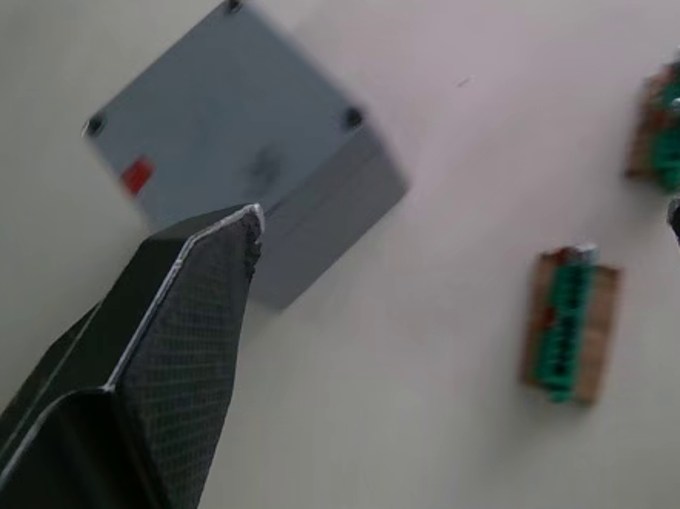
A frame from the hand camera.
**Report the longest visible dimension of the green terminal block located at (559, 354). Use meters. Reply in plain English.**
The longest measurement of the green terminal block located at (559, 354) is around 0.047 m.

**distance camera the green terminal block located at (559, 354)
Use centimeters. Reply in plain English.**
Relative to the camera, the green terminal block located at (559, 354) sits at a depth of 18.5 cm.

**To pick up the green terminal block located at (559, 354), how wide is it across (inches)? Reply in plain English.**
The breadth of the green terminal block located at (559, 354) is about 0.5 in.

